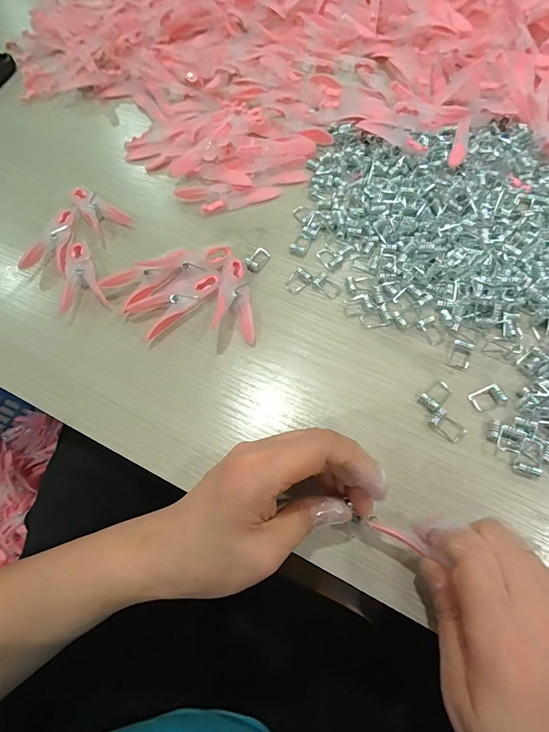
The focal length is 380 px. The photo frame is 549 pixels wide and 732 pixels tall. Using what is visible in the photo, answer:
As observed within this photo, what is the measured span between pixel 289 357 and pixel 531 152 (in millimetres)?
317

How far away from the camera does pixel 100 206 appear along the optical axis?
0.373 m

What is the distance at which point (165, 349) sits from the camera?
0.305m

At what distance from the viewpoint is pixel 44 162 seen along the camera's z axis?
48.1cm

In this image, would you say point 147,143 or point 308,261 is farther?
point 147,143

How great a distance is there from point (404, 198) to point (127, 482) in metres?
0.352

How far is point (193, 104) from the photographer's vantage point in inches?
17.22

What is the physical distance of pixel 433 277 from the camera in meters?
0.308

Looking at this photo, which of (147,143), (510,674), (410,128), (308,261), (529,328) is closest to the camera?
(510,674)

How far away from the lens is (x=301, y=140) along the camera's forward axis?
39.1 cm

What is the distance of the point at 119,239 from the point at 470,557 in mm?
367

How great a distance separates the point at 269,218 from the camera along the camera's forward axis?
1.180 feet

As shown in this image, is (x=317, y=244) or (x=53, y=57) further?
(x=53, y=57)

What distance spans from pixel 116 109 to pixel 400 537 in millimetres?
561

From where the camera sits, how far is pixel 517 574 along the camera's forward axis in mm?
174

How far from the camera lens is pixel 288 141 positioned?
0.388 m

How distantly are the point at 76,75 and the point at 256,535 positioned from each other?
588mm

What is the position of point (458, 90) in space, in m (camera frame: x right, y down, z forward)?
(0.193, -0.289, 0.396)

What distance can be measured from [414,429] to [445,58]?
43.7 centimetres

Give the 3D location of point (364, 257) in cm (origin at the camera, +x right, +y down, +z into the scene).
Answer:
(7.8, -9.4, 32.7)

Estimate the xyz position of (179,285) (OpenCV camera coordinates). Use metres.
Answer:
(-0.081, -0.068, 0.321)

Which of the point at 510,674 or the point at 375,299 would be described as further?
the point at 375,299

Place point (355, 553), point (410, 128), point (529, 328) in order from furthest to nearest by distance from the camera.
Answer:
point (410, 128), point (529, 328), point (355, 553)
